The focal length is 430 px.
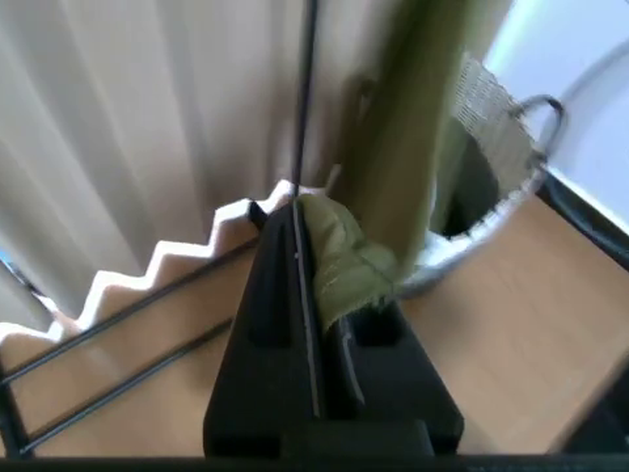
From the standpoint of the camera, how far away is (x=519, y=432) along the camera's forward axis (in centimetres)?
100.4

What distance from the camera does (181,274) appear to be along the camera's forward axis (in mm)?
1113

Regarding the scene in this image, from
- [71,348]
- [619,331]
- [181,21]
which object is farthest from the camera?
[619,331]

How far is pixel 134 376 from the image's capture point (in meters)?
0.953

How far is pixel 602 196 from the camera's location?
4.381 ft

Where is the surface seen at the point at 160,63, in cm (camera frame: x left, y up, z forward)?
(26.2, 29.4, 70.1)

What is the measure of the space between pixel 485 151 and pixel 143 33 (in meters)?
0.811

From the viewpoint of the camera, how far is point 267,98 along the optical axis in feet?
3.084

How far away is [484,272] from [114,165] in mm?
984

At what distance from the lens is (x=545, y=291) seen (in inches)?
47.84

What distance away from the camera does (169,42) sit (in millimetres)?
689

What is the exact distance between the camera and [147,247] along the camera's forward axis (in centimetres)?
106.5

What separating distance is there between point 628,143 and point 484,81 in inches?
19.11

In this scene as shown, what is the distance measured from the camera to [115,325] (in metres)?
1.018

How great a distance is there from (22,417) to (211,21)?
0.916 m

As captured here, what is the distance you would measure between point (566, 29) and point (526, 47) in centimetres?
11.7

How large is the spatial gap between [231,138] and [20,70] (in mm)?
461

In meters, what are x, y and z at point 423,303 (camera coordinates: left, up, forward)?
(-0.283, -0.176, 1.146)

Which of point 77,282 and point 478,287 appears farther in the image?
point 478,287

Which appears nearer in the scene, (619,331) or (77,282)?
(77,282)

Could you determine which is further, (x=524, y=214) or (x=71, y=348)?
(x=524, y=214)

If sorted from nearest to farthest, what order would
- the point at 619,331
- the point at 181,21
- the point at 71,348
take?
the point at 181,21 → the point at 71,348 → the point at 619,331

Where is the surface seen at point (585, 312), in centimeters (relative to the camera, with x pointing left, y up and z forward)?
(-71.5, -20.4, 119.7)
